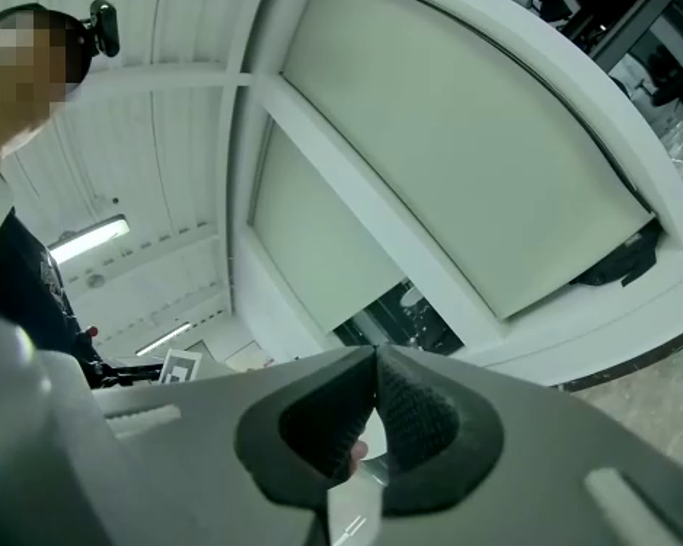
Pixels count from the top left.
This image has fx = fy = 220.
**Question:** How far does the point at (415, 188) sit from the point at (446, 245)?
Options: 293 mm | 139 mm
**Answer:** 293 mm

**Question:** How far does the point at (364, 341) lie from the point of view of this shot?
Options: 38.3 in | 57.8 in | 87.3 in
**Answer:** 87.3 in

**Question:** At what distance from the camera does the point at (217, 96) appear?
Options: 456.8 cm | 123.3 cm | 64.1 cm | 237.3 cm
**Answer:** 123.3 cm

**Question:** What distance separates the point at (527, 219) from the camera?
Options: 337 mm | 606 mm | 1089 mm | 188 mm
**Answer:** 606 mm

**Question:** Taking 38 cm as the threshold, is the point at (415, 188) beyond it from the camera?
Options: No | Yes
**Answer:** Yes

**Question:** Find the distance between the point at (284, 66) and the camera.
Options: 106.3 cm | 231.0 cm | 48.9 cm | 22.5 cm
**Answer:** 106.3 cm

